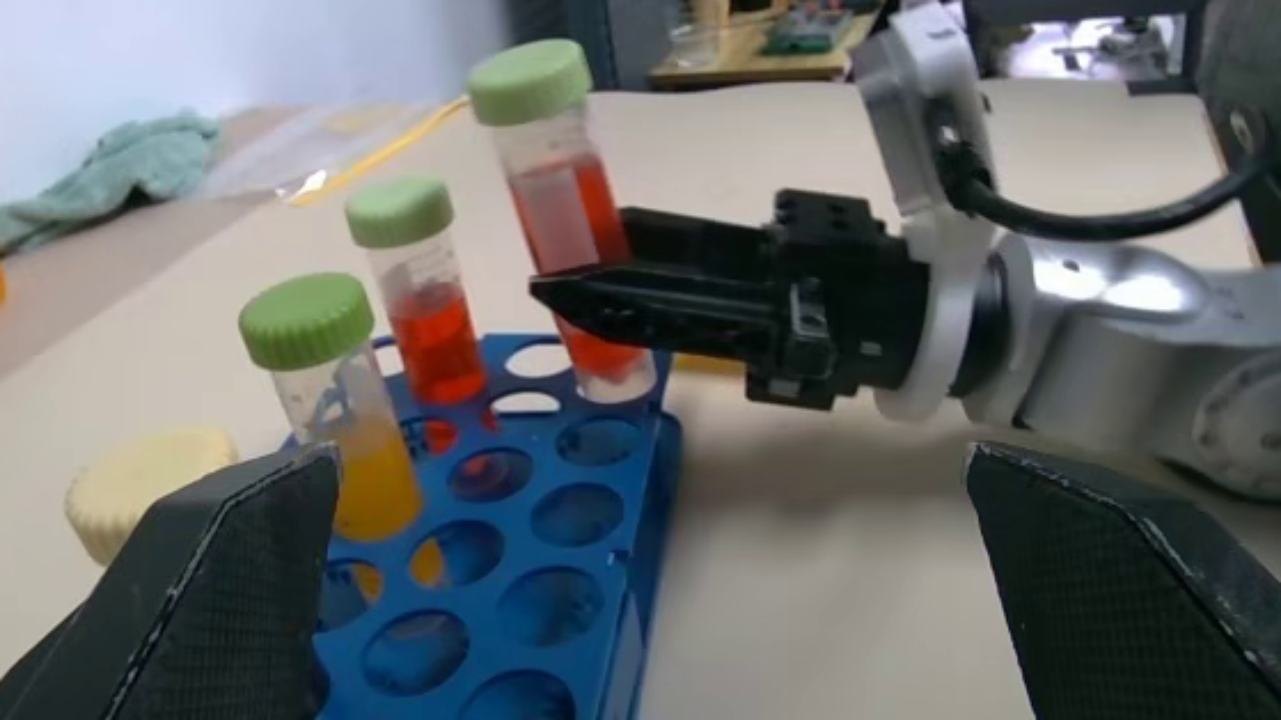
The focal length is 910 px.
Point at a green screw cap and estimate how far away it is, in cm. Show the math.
Position in the image: (402, 209)
Edge pixels: (350, 222), (451, 202)
Span in the image = √((451 - 350)² + (222 - 202)²) = 103 px
True span ≈ 3.3 cm
Distance from the camera = focal length × true span / span in the image = 910 × 3.3 / 103 = 29.2 cm
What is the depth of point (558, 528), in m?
0.267
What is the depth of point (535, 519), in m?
0.266
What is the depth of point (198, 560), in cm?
6.9
